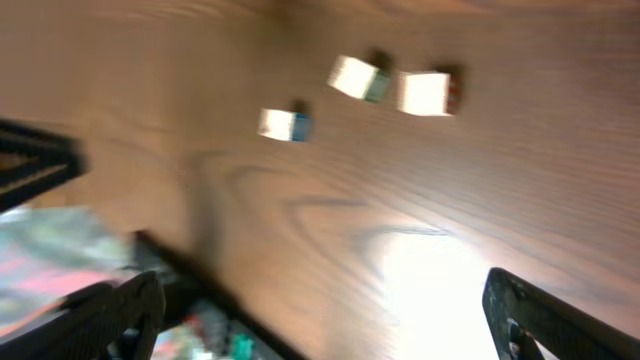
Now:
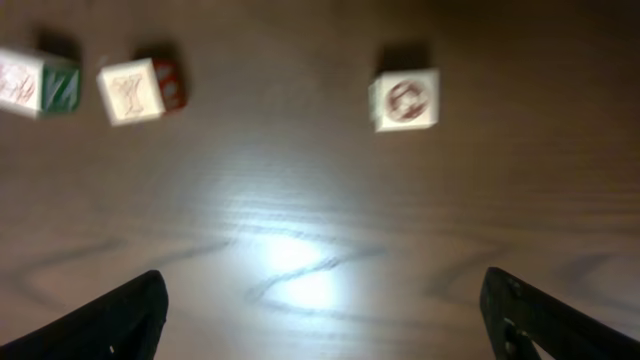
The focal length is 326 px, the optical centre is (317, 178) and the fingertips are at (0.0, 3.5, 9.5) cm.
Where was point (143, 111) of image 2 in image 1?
[426, 111]
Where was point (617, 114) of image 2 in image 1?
out of view
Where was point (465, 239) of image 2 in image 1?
out of view
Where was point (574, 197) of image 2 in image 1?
out of view
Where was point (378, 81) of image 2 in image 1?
out of view
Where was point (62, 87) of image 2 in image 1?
[375, 87]
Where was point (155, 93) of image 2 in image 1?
[441, 97]
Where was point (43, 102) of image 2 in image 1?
[364, 94]
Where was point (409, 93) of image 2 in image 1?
out of view
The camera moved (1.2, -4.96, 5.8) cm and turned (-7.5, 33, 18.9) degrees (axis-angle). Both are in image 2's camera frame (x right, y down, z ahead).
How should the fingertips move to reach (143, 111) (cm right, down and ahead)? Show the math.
Same point in image 1: (426, 111)
Lens distortion: small
Without the rotation = (426, 111) rotated by (7.5, -33, -18.9) degrees = (200, 64)
Shift in x = 200 - 143 = 57 px
Pixels from centre = 200 - 317 = -117 px
Depth = (focal length * move right - pixels from centre * move ahead) / shift = (326 * 1.2 - (-117) * 5.8) / 57 = (391.2 - (-678.6)) / 57 = 1069.8 / 57 = 18.8 cm
Right of the camera = (x - centre x) * depth / focal length = (143 - 317) * 18.8 / 326 = -10.0 cm
Down from the camera = (y - centre y) * depth / focal length = (111 - 178) * 18.8 / 326 = -3.9 cm
Offset = (right, down, depth) - fingertips = (-10.0, -3.9, 18.8) - (0.0, 3.5, 9.5) = (-10.0, -7.4, 9.3) cm
Between the fingers? no
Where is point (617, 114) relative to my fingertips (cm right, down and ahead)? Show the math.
Same point in image 1: out of view, so can't triangulate
Depth by eye ≈ 20.0 cm
Right of the camera ≈ 18.7 cm
Down from the camera ≈ -4.0 cm
Offset = (right, down, depth) - fingertips = (18.7, -4.0, 20.0) - (0.0, 3.5, 9.5) = (18.7, -7.5, 10.5) cm
Between the fingers? no
